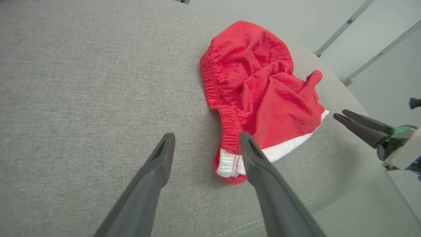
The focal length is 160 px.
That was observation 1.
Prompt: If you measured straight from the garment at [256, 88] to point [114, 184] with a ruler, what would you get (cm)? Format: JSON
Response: {"estimate_cm": 19.8}

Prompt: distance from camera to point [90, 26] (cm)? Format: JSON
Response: {"estimate_cm": 20.2}

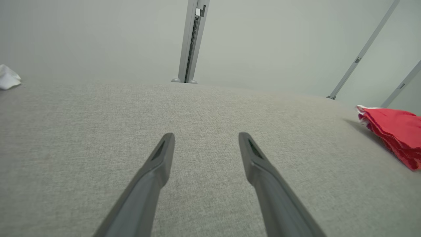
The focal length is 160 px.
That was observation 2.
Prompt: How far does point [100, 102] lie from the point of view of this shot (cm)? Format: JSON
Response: {"estimate_cm": 19.8}

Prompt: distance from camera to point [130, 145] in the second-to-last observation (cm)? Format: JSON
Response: {"estimate_cm": 15.3}

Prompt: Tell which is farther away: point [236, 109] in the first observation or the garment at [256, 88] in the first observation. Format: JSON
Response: {"estimate": "garment at [256, 88] in the first observation"}

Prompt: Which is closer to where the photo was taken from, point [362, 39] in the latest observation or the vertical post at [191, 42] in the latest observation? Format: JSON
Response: {"estimate": "vertical post at [191, 42] in the latest observation"}

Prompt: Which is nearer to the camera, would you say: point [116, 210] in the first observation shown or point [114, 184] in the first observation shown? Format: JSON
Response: {"estimate": "point [116, 210] in the first observation shown"}

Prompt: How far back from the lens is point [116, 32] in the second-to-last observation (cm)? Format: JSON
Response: {"estimate_cm": 21.2}

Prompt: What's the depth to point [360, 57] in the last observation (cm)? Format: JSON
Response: {"estimate_cm": 91.3}

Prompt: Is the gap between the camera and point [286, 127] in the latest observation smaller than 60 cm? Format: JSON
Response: {"estimate": true}

